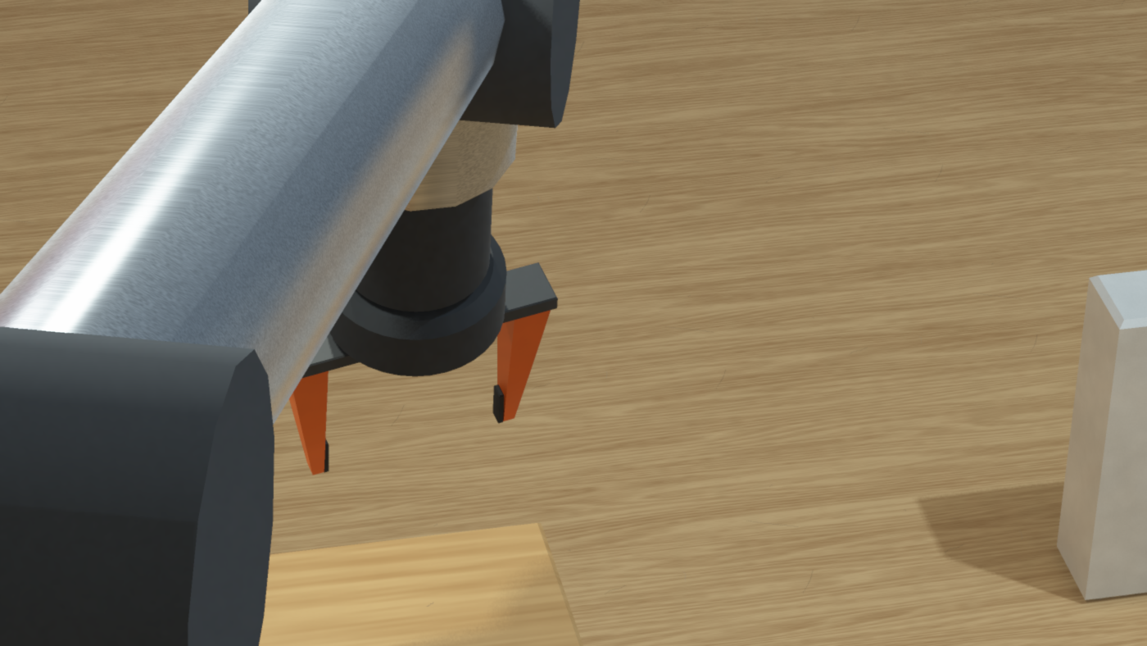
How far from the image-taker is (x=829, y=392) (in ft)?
8.562

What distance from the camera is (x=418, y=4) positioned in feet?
3.361

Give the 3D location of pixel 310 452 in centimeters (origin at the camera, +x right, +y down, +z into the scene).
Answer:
(-9.1, 4.5, 129.7)

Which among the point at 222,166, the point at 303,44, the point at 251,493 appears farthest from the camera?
the point at 303,44

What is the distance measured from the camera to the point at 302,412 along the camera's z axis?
4.185 feet

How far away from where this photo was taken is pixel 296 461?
2.530 meters

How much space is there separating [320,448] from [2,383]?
0.606 meters

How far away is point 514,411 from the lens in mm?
1327

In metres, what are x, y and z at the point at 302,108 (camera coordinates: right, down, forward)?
(-0.066, -0.052, 0.910)

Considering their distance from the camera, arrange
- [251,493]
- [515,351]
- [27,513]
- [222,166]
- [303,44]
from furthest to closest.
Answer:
[515,351], [303,44], [222,166], [251,493], [27,513]

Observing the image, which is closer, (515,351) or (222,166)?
(222,166)

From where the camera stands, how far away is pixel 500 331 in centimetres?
130.1

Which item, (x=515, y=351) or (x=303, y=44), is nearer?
(x=303, y=44)

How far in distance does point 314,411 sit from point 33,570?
1.973 ft

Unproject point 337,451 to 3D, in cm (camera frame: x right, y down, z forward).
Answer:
(-16.0, 8.7, 254.1)

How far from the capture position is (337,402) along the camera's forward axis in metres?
2.587

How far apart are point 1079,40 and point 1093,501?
0.725 metres

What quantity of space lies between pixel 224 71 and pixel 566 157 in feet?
6.317

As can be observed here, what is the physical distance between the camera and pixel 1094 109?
2929mm

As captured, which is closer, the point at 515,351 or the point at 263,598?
the point at 263,598

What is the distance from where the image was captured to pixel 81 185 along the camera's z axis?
2.807 metres

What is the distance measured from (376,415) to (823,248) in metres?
0.388

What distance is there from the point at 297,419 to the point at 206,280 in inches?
19.38
